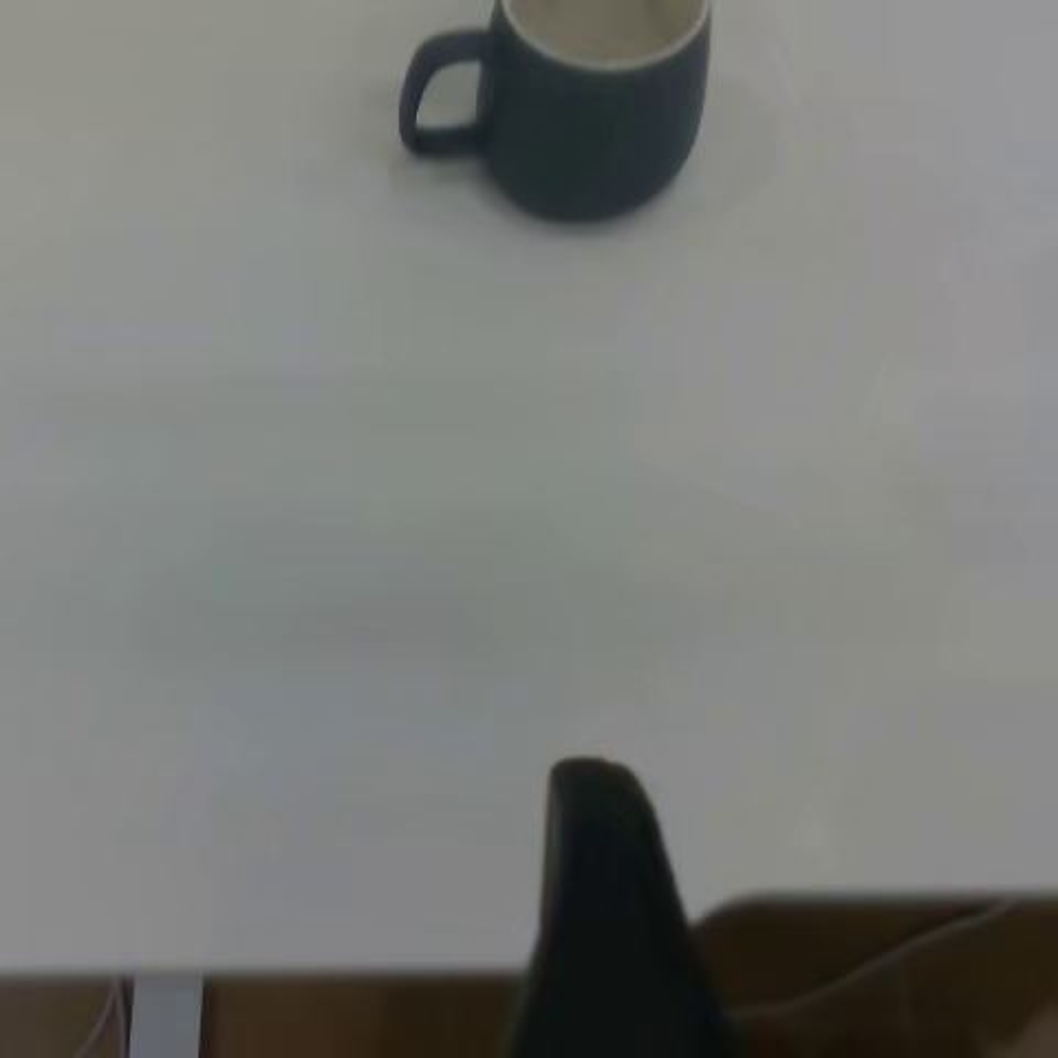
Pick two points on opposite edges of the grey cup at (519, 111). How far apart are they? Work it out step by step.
Actual size ≈ 12.4 cm
Endpoints: (400, 111), (702, 111)
Apparent size = 702 - 400 = 302 px
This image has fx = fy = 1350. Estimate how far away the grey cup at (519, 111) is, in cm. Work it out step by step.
Distance from the camera = focal length * actual size / apparent size = 1350 * 12.4 / 302 = 55.4 cm
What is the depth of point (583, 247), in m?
0.578
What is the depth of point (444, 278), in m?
0.573
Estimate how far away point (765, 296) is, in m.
0.565
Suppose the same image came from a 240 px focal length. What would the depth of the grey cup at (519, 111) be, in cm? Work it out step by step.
Distance from the camera = focal length * actual size / apparent size = 240 * 12.4 / 302 = 9.9 cm
